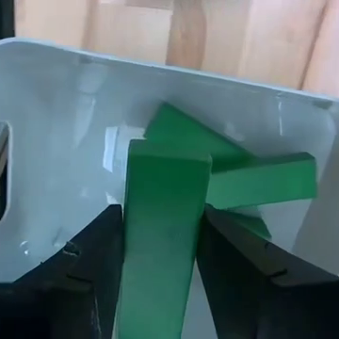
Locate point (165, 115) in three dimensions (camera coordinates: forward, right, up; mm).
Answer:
(184, -3, 32)

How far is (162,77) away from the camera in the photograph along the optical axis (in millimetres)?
186

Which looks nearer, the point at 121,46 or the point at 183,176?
the point at 183,176

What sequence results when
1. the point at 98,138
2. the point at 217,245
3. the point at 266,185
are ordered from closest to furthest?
the point at 217,245, the point at 266,185, the point at 98,138

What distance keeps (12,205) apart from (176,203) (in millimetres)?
119

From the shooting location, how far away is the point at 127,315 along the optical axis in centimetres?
10.3

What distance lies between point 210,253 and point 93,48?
0.491ft

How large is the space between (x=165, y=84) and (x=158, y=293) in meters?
0.127

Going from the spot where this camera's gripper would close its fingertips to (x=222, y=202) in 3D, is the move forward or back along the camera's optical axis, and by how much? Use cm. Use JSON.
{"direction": "forward", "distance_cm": 7.2}

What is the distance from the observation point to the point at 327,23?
18.0 cm

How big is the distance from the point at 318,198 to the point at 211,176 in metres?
0.077

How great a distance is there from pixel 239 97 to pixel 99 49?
0.091m

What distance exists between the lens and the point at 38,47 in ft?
0.398

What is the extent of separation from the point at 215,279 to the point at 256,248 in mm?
19

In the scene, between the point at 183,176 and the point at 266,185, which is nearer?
the point at 183,176

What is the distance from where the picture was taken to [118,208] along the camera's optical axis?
99 millimetres

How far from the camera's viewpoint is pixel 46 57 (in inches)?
5.72

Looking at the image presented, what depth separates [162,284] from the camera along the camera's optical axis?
0.331ft

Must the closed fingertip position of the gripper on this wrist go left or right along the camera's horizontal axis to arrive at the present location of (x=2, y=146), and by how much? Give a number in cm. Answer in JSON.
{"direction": "left", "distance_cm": 8.6}

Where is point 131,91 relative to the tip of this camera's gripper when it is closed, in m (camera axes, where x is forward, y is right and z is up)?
(0.080, -0.022, 0.066)

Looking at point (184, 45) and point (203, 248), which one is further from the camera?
point (184, 45)

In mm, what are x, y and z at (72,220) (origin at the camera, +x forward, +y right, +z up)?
(213, -69, -37)

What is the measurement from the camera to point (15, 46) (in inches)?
4.53

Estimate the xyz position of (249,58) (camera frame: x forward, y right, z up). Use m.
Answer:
(0.187, 0.046, 0.065)

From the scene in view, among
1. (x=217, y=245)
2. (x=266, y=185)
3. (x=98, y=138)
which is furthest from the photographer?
(x=98, y=138)

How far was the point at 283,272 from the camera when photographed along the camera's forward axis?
0.064 meters

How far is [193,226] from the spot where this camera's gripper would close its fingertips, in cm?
1.7
